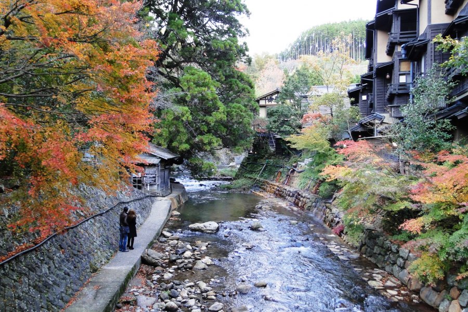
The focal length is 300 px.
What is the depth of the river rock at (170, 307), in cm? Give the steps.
Opposite edges: (164, 306), (178, 306)
Physical size ≈ 35.0 cm
Size in pixels = 178 - 164 = 14 px
Distance = focal length * physical size / size in pixels = 300 * 35.0 / 14 = 750.0 cm
